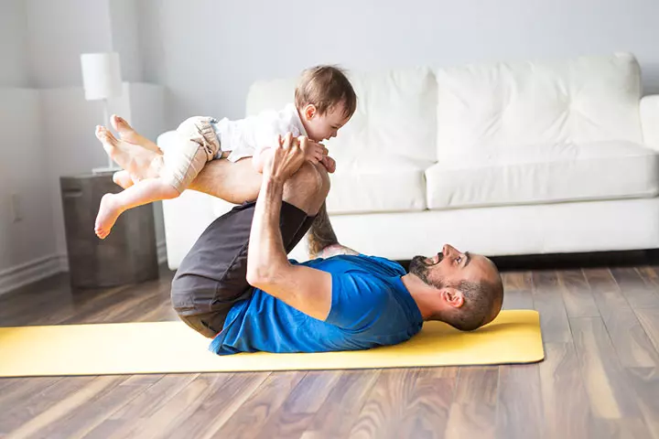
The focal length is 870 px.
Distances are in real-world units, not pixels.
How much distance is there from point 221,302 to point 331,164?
534mm

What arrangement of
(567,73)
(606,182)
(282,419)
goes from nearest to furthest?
(282,419), (606,182), (567,73)

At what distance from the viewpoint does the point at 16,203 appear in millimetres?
4410

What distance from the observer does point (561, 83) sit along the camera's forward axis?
437 cm

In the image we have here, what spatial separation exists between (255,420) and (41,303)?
81.9 inches

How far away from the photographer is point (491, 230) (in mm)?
3814

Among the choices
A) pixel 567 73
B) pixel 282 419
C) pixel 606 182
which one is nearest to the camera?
pixel 282 419

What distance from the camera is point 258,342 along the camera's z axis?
261 centimetres

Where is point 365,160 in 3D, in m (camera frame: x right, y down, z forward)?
(0.17, -0.28, 4.16)

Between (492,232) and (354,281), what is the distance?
158 cm

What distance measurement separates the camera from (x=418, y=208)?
3.85m

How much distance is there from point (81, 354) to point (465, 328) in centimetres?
123

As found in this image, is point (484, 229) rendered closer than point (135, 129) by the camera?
Yes

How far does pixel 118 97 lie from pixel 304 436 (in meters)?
3.13

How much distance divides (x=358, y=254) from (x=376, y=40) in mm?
2434

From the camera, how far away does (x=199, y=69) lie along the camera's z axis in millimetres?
5168

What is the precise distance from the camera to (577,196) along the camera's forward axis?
3742 mm

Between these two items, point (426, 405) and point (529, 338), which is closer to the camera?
point (426, 405)

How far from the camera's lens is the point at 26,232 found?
451cm

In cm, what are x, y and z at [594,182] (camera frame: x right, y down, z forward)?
(113, -16, 372)

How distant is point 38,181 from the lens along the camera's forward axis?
464 cm

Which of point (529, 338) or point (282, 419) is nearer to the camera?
point (282, 419)

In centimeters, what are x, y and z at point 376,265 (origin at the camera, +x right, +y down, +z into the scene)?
(14, 14, 267)
